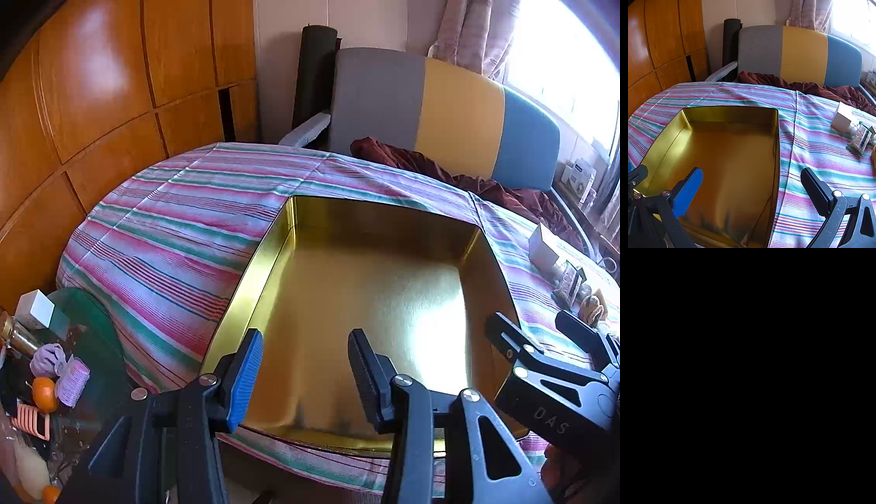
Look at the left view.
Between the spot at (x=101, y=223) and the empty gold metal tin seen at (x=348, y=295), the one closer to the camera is the empty gold metal tin seen at (x=348, y=295).
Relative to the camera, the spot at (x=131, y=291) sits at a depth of 25.6 cm.
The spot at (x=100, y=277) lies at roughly 26.8 cm from the camera.
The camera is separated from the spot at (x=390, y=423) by 6.2 cm.
